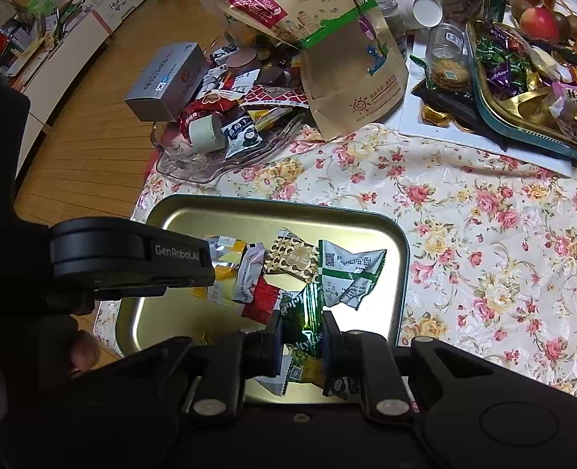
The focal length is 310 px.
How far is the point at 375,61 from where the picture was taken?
1.026 ft

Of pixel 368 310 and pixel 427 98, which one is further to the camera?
pixel 427 98

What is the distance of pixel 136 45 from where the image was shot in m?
1.365

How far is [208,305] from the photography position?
0.338m

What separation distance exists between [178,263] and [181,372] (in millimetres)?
70

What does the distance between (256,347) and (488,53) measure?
39.2cm

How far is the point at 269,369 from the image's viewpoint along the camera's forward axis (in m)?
0.089

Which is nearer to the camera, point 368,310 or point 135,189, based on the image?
point 368,310

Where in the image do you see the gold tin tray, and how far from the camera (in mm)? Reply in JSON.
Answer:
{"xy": [400, 256], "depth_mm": 297}

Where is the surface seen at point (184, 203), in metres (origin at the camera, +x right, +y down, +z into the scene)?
(-0.136, -0.040, 0.388)

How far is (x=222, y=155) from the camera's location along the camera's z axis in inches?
15.58

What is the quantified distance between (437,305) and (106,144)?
1232 millimetres

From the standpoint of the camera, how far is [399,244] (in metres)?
0.298

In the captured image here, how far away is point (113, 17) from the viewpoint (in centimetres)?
150.9

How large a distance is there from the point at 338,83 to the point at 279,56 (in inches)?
6.73

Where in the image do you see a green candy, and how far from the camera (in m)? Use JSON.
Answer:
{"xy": [305, 321], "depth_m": 0.133}

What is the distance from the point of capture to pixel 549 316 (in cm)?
23.0

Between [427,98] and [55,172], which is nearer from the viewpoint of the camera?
[427,98]

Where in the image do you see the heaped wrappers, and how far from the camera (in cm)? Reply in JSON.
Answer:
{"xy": [296, 260], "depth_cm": 31.0}

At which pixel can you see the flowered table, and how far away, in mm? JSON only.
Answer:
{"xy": [484, 227], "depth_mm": 285}

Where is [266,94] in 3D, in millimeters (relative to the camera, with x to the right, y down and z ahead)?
(-30, -177, 366)
